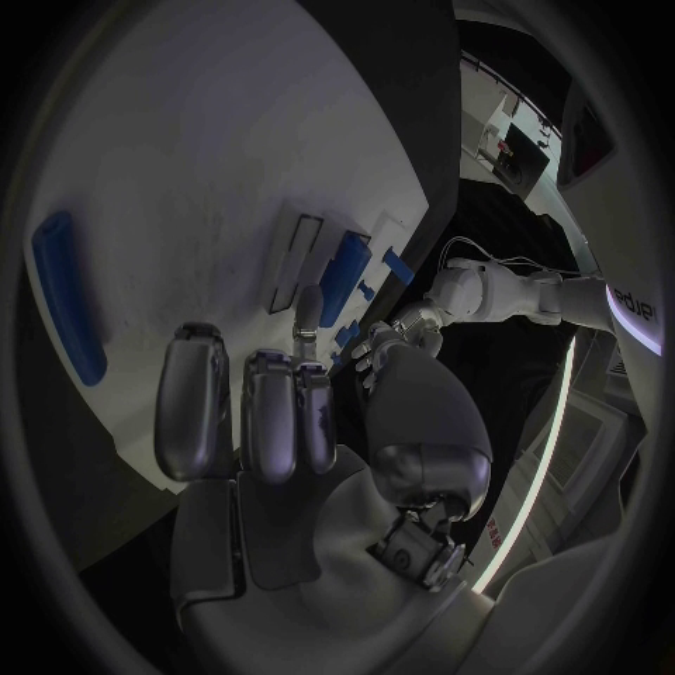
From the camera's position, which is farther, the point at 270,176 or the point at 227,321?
the point at 227,321

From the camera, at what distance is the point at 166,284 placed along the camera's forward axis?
0.059m

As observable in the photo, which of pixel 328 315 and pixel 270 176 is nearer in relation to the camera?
pixel 270 176

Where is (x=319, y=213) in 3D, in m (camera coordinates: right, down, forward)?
(-0.007, -0.059, 0.104)

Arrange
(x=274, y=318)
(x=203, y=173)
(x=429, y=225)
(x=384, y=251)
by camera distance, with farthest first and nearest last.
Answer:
1. (x=429, y=225)
2. (x=384, y=251)
3. (x=274, y=318)
4. (x=203, y=173)

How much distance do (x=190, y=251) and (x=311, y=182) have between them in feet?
0.206

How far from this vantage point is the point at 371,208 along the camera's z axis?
143 mm

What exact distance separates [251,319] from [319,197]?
0.247 ft

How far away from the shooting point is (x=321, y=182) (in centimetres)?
8.9

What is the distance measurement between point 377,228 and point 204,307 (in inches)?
6.24

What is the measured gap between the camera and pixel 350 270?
125 millimetres

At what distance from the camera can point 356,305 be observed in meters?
0.280

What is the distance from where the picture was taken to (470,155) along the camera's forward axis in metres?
0.901

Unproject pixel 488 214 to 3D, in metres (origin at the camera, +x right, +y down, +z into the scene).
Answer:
(1.013, -0.635, 0.879)

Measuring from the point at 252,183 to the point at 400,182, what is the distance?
142mm

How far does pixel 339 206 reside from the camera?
112 millimetres

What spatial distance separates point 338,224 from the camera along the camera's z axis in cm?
10.8
